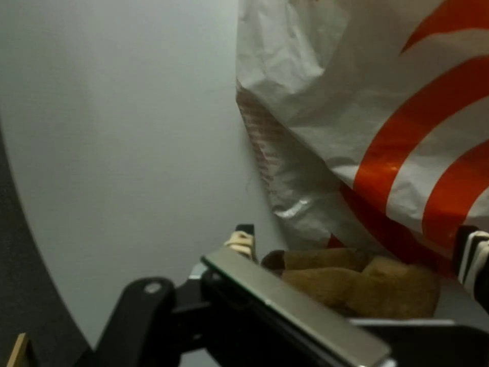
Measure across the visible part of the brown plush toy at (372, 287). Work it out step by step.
Real span ≈ 12.1 cm
Endpoints: (263, 258), (436, 305)
Span in the image = √((436 − 263)² + (305 − 258)²) = 179 px
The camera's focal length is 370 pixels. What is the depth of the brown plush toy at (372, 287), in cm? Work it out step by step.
Depth = focal length × real span / span in the image = 370 × 12.1 / 179 = 25.0 cm
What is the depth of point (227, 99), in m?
0.258
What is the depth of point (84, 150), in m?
0.267
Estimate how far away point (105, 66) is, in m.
0.254
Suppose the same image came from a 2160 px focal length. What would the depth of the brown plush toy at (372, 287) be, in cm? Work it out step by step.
Depth = focal length × real span / span in the image = 2160 × 12.1 / 179 = 146.0 cm
